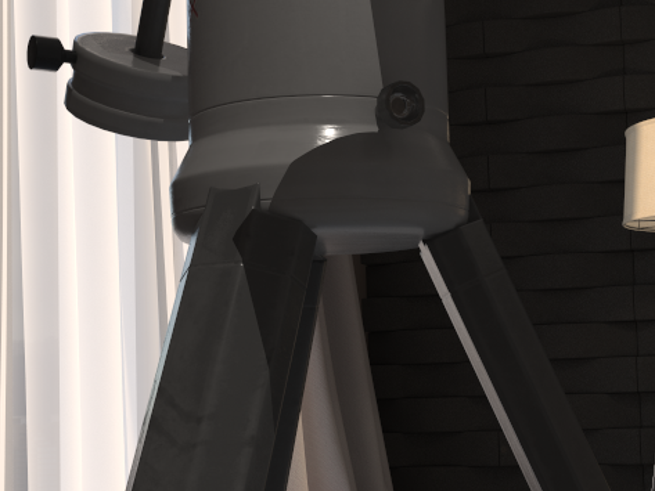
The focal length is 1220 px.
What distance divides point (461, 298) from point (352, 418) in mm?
2925

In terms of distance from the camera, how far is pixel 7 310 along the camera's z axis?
170cm

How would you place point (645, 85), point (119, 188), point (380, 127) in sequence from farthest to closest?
1. point (645, 85)
2. point (119, 188)
3. point (380, 127)

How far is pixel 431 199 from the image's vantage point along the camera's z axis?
0.39 m

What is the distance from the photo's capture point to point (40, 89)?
1.75 m

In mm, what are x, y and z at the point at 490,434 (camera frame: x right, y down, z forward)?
(465, 541, 3437)

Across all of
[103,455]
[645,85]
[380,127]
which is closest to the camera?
[380,127]

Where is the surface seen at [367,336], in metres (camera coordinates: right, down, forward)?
(0.12, 0.28, 3.68)

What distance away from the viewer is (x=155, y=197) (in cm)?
228

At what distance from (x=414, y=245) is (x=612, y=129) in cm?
312

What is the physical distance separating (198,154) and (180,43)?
2098mm

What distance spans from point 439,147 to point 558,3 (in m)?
3.21

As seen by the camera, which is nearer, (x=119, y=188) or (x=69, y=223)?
(x=69, y=223)

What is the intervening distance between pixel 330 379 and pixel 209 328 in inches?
111

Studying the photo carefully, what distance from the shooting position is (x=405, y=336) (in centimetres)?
356

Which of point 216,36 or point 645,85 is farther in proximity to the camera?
point 645,85

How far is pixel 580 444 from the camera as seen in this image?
1.31 feet

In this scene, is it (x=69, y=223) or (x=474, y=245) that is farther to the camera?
(x=69, y=223)

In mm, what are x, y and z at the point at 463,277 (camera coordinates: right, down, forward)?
(45, 10, 398)

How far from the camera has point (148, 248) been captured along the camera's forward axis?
2.11 m

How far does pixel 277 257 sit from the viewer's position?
367 millimetres

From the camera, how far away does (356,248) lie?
17.2 inches

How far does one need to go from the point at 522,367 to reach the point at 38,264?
1.41 meters
